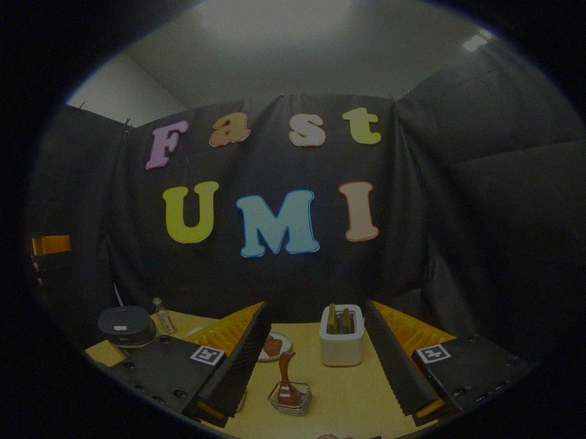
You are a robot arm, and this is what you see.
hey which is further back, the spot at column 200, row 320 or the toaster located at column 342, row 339 The spot at column 200, row 320 is the more distant one.
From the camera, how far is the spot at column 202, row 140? The camera is 92.5 cm from the spot at column 202, row 140.
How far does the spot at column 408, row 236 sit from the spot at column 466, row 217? About 34.2 cm.
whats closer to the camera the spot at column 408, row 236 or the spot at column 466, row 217 That would be the spot at column 466, row 217.
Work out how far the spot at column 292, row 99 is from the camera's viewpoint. About 96.8 cm from the camera.
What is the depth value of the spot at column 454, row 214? The spot at column 454, row 214 sits about 62.8 cm away.
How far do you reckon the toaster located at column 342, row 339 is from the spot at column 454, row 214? Looks like 72.8 cm.
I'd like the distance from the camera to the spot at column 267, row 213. It's roughly 90.8 cm from the lens.
